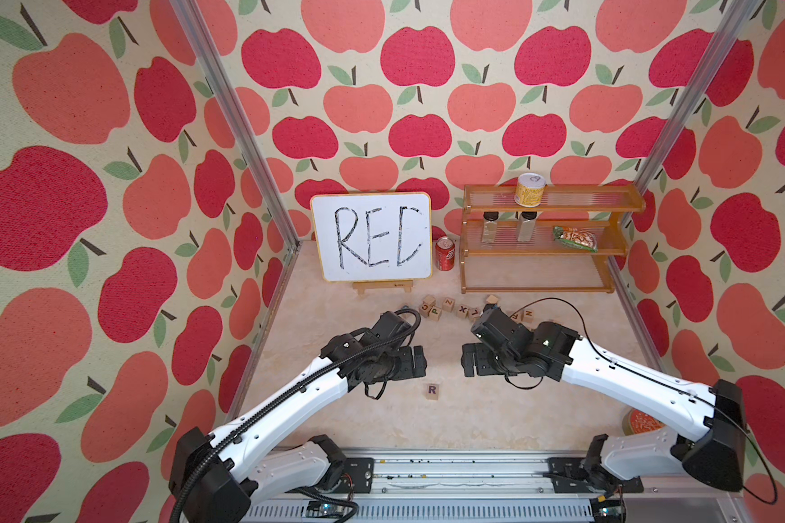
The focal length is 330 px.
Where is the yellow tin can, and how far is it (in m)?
(528, 194), 0.883 m
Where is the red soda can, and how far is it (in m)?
(445, 248), 1.070 m
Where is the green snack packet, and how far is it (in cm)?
(583, 239), 95.2 cm
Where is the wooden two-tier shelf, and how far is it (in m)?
(567, 243), 0.965 m
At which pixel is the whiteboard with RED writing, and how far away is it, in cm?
(365, 237), 99.2 cm
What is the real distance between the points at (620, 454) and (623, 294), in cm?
66.1
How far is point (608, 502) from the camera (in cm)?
71.9
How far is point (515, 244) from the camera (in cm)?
103.7
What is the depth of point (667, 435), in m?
0.516
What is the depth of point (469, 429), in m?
0.819
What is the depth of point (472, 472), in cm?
76.7
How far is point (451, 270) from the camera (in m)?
1.140
